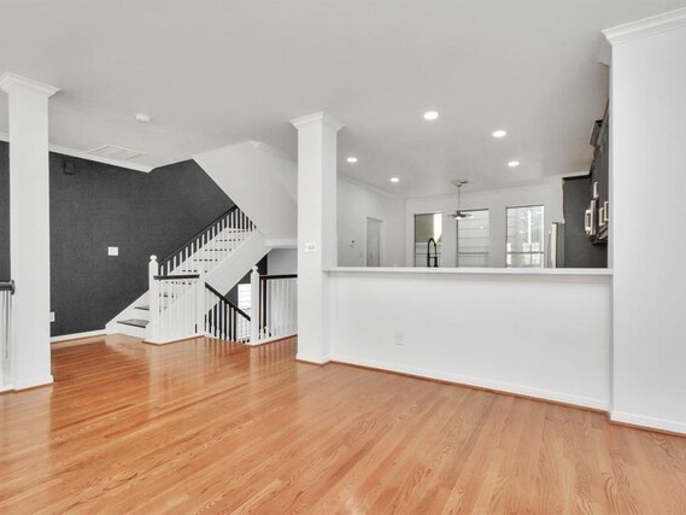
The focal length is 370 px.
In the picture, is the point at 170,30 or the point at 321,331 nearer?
the point at 170,30

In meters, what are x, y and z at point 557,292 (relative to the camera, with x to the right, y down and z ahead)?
(1.72, 0.28, 2.89)

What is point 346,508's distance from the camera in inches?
66.2

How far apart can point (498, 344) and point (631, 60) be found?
230 cm

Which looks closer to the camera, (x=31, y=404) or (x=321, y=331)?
(x=31, y=404)

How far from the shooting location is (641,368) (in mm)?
2400

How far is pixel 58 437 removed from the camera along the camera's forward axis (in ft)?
7.94

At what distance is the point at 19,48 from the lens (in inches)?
113

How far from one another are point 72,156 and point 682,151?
6.70 metres

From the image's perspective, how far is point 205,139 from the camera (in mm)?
4820

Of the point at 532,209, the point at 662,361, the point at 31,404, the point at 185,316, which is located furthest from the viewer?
the point at 532,209

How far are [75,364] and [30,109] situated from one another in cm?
255

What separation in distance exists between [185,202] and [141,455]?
5.56 metres

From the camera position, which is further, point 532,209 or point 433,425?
point 532,209

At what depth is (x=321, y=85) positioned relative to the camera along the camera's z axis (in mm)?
3304

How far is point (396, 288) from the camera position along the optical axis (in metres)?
3.78

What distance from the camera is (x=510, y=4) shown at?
2.22 metres

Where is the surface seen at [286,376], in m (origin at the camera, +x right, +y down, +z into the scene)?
(-0.54, 1.15, 3.59)

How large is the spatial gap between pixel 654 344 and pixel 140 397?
3.82 m

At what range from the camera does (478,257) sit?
8007 millimetres

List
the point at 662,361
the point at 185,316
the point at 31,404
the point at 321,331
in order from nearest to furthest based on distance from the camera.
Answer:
1. the point at 662,361
2. the point at 31,404
3. the point at 321,331
4. the point at 185,316

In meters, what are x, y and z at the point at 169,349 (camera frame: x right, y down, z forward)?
(-2.17, 1.15, 4.76)

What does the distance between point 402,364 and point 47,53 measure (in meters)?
3.95
